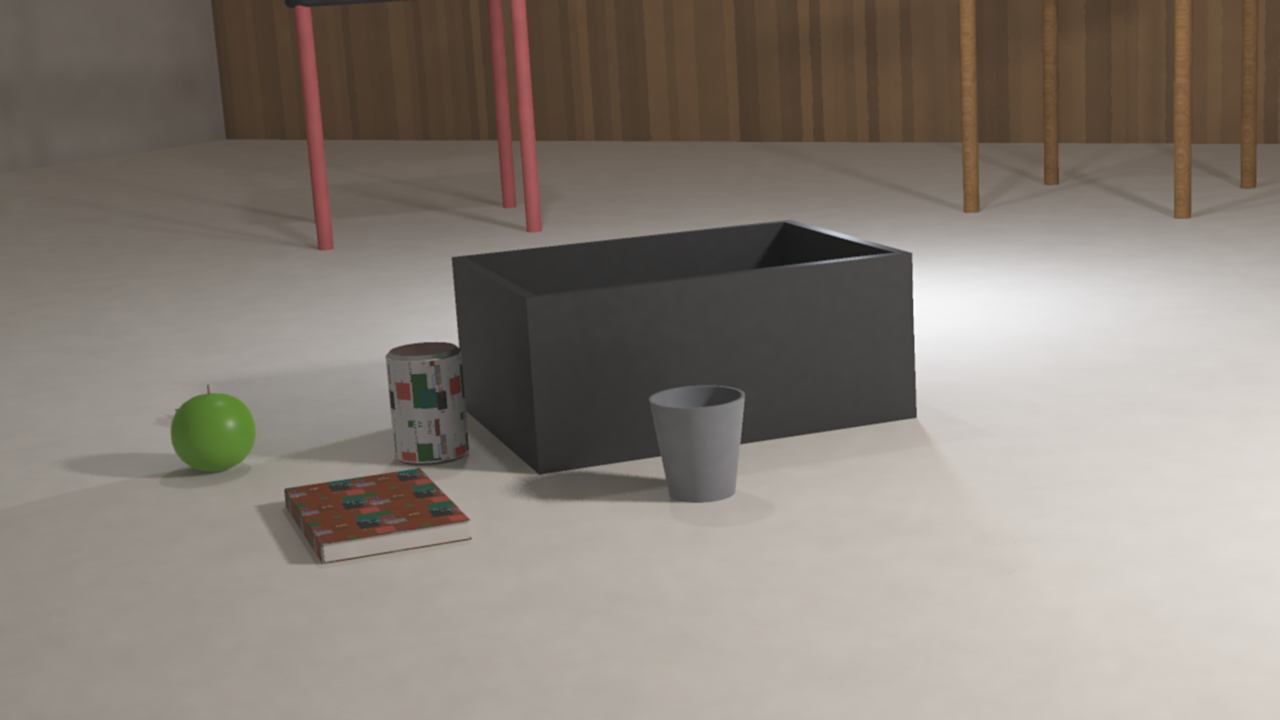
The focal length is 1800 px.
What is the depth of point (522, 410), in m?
1.740
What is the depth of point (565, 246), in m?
1.979
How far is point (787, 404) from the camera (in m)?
1.783
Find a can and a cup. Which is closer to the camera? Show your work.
Can: pixel (427, 403), depth ≈ 175.0 cm
Cup: pixel (699, 440), depth ≈ 156.9 cm
Depths: 156.9 < 175.0
Answer: cup
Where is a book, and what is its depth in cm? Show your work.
Location: (375, 515)
Opposite edges: (299, 526), (454, 503)
Apparent size = √((454 − 299)² + (526 − 503)²) = 157 px
Physical size ≈ 13.4 cm
Distance from the camera = focal length × physical size ÷ apparent size = 1800 × 13.4 ÷ 157 = 153.6 cm
